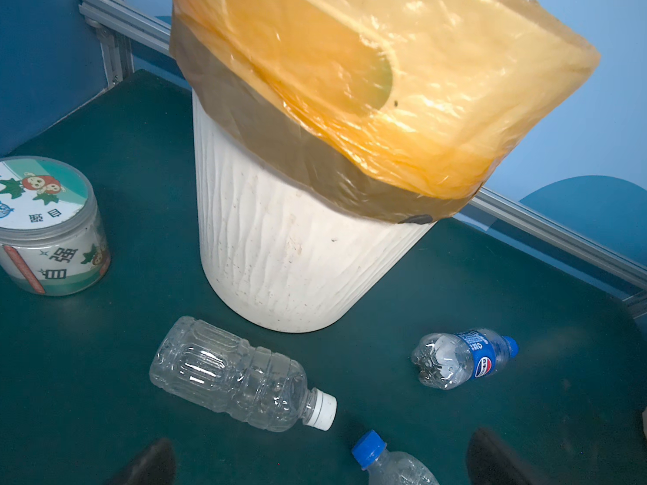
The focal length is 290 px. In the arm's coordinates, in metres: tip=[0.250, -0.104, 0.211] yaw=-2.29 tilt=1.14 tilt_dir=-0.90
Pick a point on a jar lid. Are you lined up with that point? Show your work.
Jar lid: pixel (27, 192)
Spot straight below the gripper: (227, 480)
Offset right in the image ~ -0.193 m
Offset up in the image ~ 0.166 m
Image right, in the arm's axes = (cos(yaw), sin(yaw)) = (cos(-2.29), sin(-2.29)) = (-0.659, -0.752)
Image up, in the arm's axes = (-sin(yaw), cos(yaw)) = (0.752, -0.659)
Move = offset right * image right + offset up * image up = -0.193 * (-0.659, -0.752) + 0.166 * (0.752, -0.659) = (0.252, 0.036) m
Goal = tip + move = (0.250, -0.104) + (0.252, 0.036) = (0.502, -0.068) m
Distance to move = sqrt(0.252**2 + 0.036**2) = 0.255 m
Lined up (within 0.02 m)? 0.255 >= 0.02, so no
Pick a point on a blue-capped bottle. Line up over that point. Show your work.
Blue-capped bottle: pixel (453, 359)
Spot straight below the gripper: (227, 480)
Offset right in the image ~ 0.223 m
Offset up in the image ~ 0.107 m
Image right, in the arm's axes = (cos(yaw), sin(yaw)) = (cos(-2.29), sin(-2.29)) = (-0.659, -0.752)
Image up, in the arm's axes = (-sin(yaw), cos(yaw)) = (0.752, -0.659)
Move = offset right * image right + offset up * image up = 0.223 * (-0.659, -0.752) + 0.107 * (0.752, -0.659) = (-0.066, -0.238) m
Goal = tip + move = (0.250, -0.104) + (-0.066, -0.238) = (0.184, -0.342) m
Distance to move = sqrt((-0.066)**2 + (-0.238)**2) = 0.247 m
Lined up before the move (within 0.02 m)? 0.247 >= 0.02, so no
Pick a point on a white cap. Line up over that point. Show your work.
White cap: pixel (323, 417)
Spot straight below the gripper: (227, 480)
Offset right in the image ~ 0.069 m
Offset up in the image ~ 0.042 m
Image right, in the arm's axes = (cos(yaw), sin(yaw)) = (cos(-2.29), sin(-2.29)) = (-0.659, -0.752)
Image up, in the arm's axes = (-sin(yaw), cos(yaw)) = (0.752, -0.659)
Move = offset right * image right + offset up * image up = 0.069 * (-0.659, -0.752) + 0.042 * (0.752, -0.659) = (-0.014, -0.080) m
Goal = tip + move = (0.250, -0.104) + (-0.014, -0.080) = (0.236, -0.184) m
Distance to move = sqrt((-0.014)**2 + (-0.080)**2) = 0.081 m
Lined up before the move (within 0.02 m)? 0.081 >= 0.02, so no
